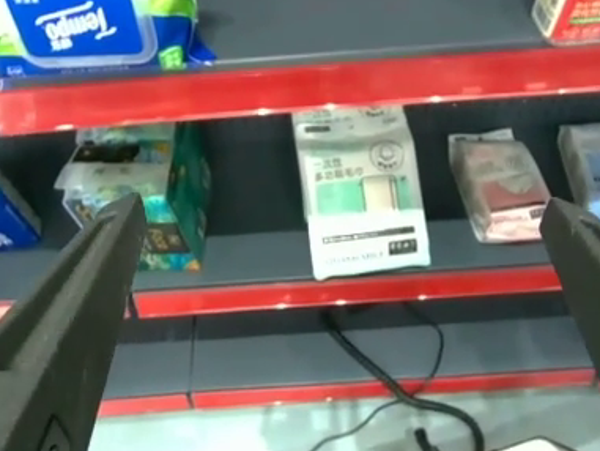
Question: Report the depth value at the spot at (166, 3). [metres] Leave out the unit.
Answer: 0.405

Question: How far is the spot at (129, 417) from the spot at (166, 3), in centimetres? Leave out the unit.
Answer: 95.9

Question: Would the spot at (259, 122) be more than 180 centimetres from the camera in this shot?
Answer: no

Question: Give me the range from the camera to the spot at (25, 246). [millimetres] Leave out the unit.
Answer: 850

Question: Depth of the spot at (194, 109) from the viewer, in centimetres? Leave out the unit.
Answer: 45.6

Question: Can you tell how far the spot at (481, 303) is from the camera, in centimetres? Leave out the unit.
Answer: 110.3

